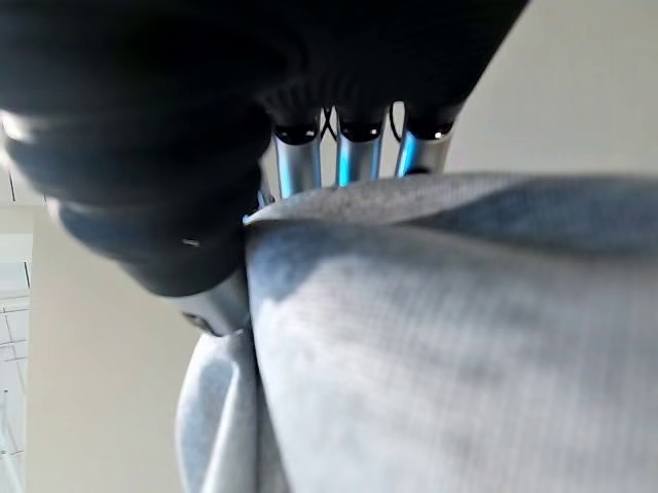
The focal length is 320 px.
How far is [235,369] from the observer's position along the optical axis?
0.277ft

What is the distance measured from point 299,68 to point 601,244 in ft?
0.24

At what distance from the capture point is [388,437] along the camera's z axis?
0.213 feet

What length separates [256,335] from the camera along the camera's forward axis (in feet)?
0.29

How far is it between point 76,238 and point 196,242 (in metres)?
0.02

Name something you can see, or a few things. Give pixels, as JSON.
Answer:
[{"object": "cloth", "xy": [462, 349]}]

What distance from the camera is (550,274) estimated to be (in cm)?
6.8

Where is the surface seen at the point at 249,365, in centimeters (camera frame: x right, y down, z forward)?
(-1.7, 2.7, 8.6)

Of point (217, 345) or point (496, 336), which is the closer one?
point (496, 336)

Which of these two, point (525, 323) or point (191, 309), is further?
point (191, 309)

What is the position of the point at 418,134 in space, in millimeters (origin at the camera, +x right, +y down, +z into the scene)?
(37, -45, 114)

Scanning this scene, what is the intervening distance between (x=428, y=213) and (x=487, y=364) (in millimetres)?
39

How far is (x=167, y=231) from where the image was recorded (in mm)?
67

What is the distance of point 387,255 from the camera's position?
0.08 m

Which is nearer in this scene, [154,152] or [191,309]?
[154,152]

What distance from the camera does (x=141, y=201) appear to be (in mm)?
61

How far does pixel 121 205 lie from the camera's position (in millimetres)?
60
